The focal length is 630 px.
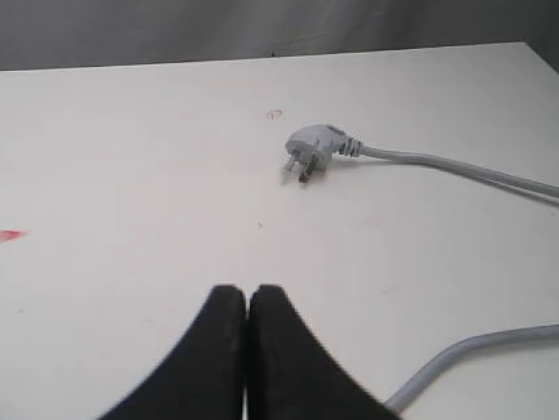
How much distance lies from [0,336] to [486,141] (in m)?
0.384

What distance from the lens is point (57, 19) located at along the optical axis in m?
0.889

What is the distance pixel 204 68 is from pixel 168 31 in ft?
1.041

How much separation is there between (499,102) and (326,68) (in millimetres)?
168

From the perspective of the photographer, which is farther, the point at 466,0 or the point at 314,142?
the point at 466,0

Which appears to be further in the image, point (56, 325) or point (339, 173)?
point (339, 173)

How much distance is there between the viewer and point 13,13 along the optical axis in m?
0.873

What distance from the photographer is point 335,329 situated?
36.0 cm

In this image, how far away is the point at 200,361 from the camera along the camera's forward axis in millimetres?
87

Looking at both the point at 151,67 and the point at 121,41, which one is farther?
the point at 121,41

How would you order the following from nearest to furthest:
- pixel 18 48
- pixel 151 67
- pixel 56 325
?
1. pixel 56 325
2. pixel 151 67
3. pixel 18 48

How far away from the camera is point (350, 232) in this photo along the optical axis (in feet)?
1.406

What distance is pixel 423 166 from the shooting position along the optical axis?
1.610ft

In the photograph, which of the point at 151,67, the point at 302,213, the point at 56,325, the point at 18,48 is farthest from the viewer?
the point at 18,48

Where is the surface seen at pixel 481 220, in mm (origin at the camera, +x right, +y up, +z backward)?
(134, -7, -438)

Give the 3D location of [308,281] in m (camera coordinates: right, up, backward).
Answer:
(0.017, -0.043, -0.390)

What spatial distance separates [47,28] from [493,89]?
62.8 centimetres

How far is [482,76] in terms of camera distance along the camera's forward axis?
61.8 cm

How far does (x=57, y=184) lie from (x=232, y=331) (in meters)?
0.415

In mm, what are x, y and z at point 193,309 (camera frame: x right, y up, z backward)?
(-50, -58, -371)

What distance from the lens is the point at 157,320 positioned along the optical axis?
1.197ft

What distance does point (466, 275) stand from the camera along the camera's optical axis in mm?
395

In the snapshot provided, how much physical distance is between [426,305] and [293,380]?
0.305m
